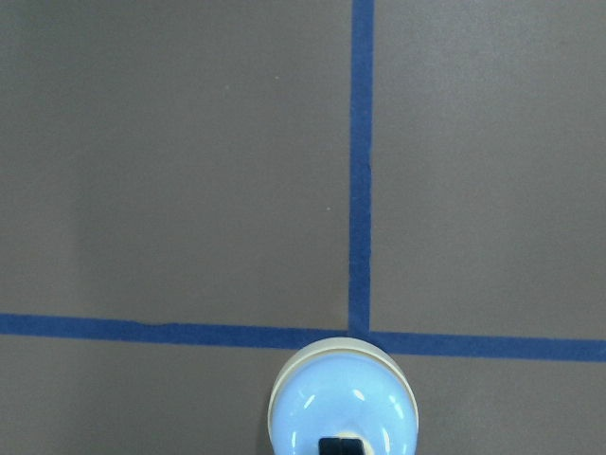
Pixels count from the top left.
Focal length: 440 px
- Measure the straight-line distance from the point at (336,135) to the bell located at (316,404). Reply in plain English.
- The real-world distance between the point at (336,135) and the bell located at (316,404) is approximately 4.4 inches.
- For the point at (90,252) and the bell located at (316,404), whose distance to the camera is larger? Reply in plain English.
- Out of the point at (90,252) and the bell located at (316,404), the one further from the camera is the point at (90,252).
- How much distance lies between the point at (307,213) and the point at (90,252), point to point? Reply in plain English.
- The 3D distance between the point at (307,213) and the point at (90,252) comes to 4.0 inches.
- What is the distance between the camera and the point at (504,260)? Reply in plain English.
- From where the picture was taken, the point at (504,260) is about 7.5 inches away.
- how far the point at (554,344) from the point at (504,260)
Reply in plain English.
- The real-world distance between the point at (554,344) and the point at (504,260) is approximately 1.7 inches.
